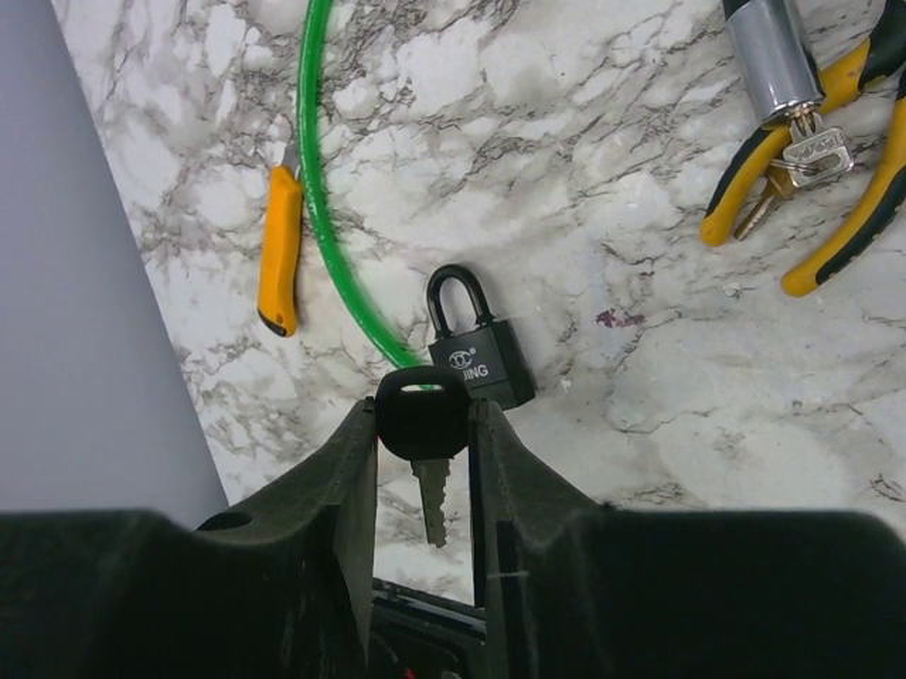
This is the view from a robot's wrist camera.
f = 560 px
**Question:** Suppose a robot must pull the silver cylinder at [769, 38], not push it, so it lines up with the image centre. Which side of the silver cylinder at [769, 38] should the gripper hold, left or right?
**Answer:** Left.

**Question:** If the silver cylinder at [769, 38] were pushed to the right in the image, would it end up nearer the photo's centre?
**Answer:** No.

